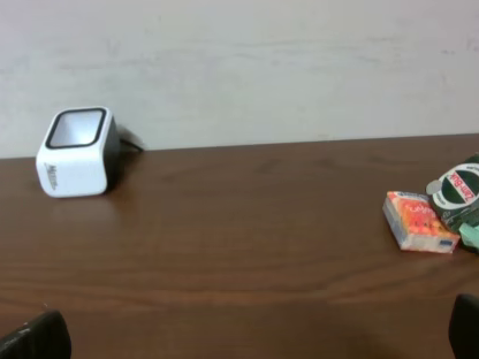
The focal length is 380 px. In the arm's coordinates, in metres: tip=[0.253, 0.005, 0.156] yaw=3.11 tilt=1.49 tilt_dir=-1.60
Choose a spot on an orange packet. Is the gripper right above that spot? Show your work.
Orange packet: at (417, 220)
Going straight down, the gripper lands: below the image
Gap right in the image ≈ 0.154 m
Gap up in the image ≈ 0.242 m
Image right, in the arm's axes = (cos(yaw), sin(yaw)) = (cos(3.11), sin(3.11)) = (-1.000, 0.032)
Image up, in the arm's axes = (-sin(yaw), cos(yaw)) = (-0.032, -1.000)
Move = gap right · image right + gap up · image up = 0.154 · (-1.000, 0.032) + 0.242 · (-0.032, -1.000) = (-0.162, -0.237) m
Goal = tip + move = (0.253, 0.005) + (-0.162, -0.237) = (0.091, -0.232) m
Distance to move = √((-0.162)² + (-0.237)²) = 0.287 m
Lined up (within 0.02 m)? 0.287 ≥ 0.02, so no
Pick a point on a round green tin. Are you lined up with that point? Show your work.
Round green tin: at (472, 191)
Going straight down, the gripper lands: below the image
Gap right in the image ≈ 0.200 m
Gap up in the image ≈ 0.240 m
Image right, in the arm's axes = (cos(yaw), sin(yaw)) = (cos(3.11), sin(3.11)) = (-1.000, 0.032)
Image up, in the arm's axes = (-sin(yaw), cos(yaw)) = (-0.032, -1.000)
Move = gap right · image right + gap up · image up = 0.200 · (-1.000, 0.032) + 0.240 · (-0.032, -1.000) = (-0.208, -0.234) m
Goal = tip + move = (0.253, 0.005) + (-0.208, -0.234) = (0.045, -0.229) m
Distance to move = √((-0.208)² + (-0.234)²) = 0.313 m
Lined up (within 0.02 m)? 0.313 ≥ 0.02, so no
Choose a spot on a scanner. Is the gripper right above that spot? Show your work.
Scanner: at (75, 151)
Going straight down, the gripper lands: below the image
Gap right in the image ≈ -0.226 m
Gap up in the image ≈ 0.370 m
Image right, in the arm's axes = (cos(yaw), sin(yaw)) = (cos(3.11), sin(3.11)) = (-1.000, 0.032)
Image up, in the arm's axes = (-sin(yaw), cos(yaw)) = (-0.032, -1.000)
Move = gap right · image right + gap up · image up = -0.226 · (-1.000, 0.032) + 0.370 · (-0.032, -1.000) = (0.214, -0.377) m
Goal = tip + move = (0.253, 0.005) + (0.214, -0.377) = (0.467, -0.372) m
Distance to move = √(0.214² + (-0.377)²) = 0.434 m
Lined up (within 0.02 m)? 0.434 ≥ 0.02, so no
